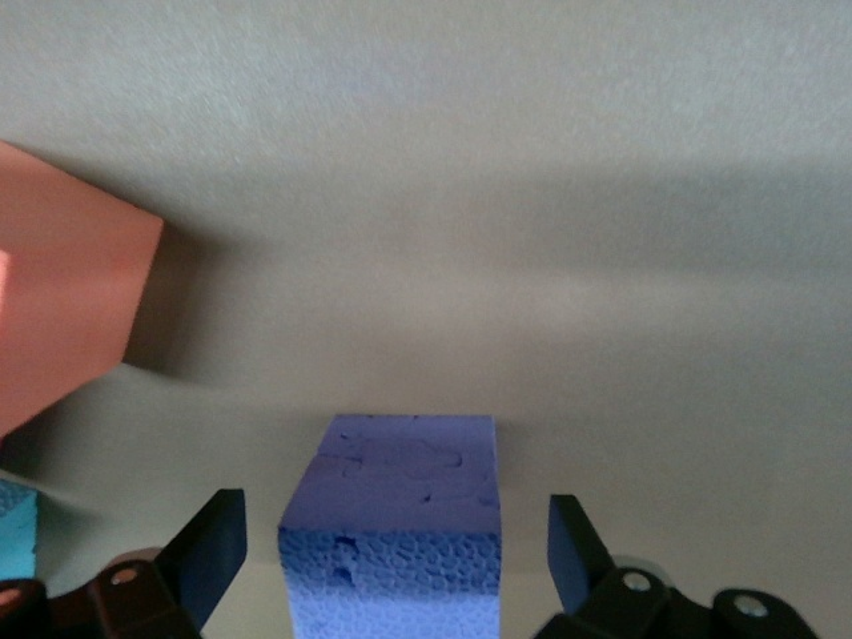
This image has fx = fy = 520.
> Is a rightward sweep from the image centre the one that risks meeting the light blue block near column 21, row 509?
no
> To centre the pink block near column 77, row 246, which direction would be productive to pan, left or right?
left
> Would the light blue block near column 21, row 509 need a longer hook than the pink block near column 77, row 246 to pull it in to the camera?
yes
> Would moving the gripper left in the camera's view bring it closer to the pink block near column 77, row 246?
yes
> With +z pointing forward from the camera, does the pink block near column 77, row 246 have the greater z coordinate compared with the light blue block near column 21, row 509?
no
